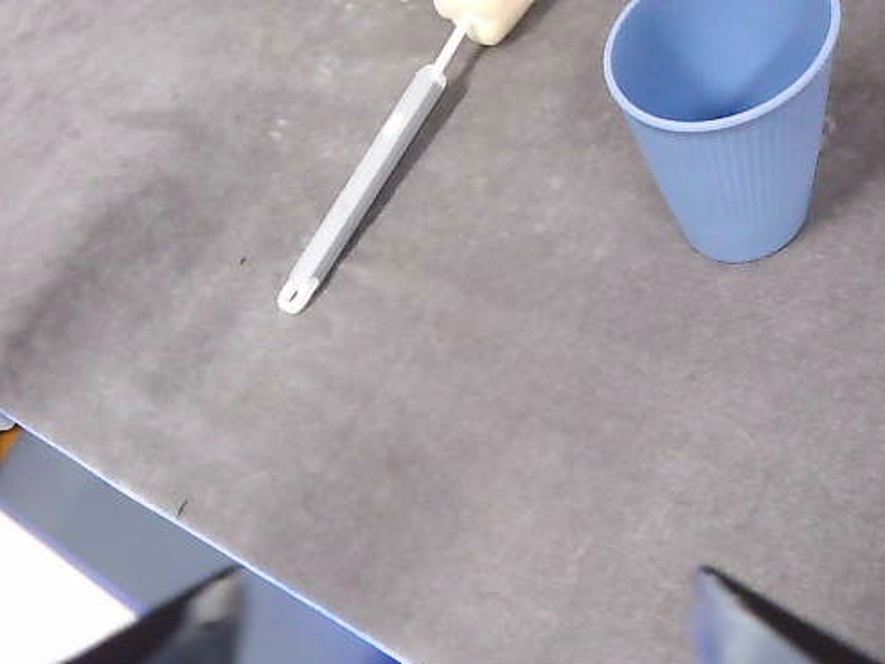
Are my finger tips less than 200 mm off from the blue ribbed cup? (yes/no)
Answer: No.
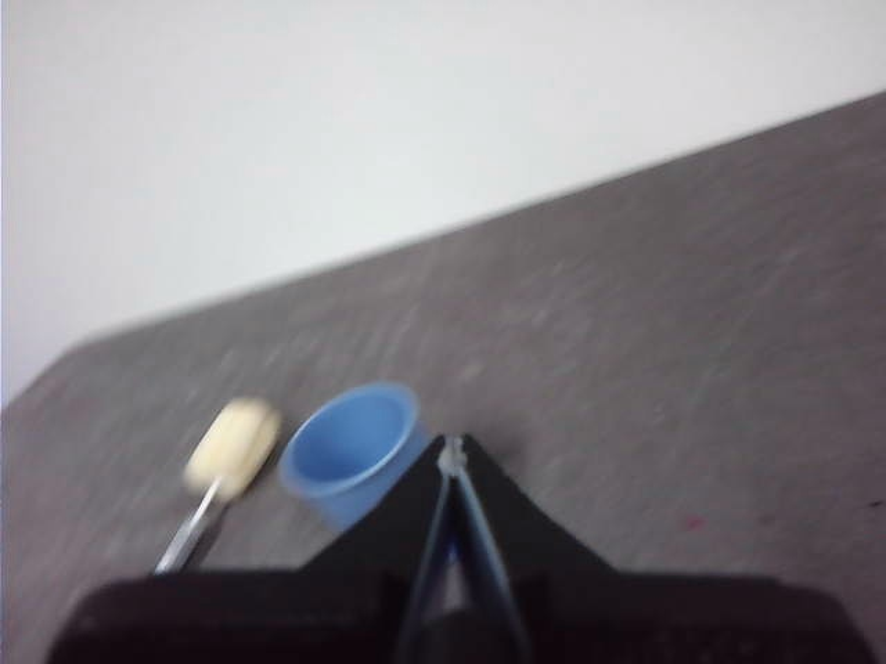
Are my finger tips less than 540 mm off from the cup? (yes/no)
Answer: Yes.
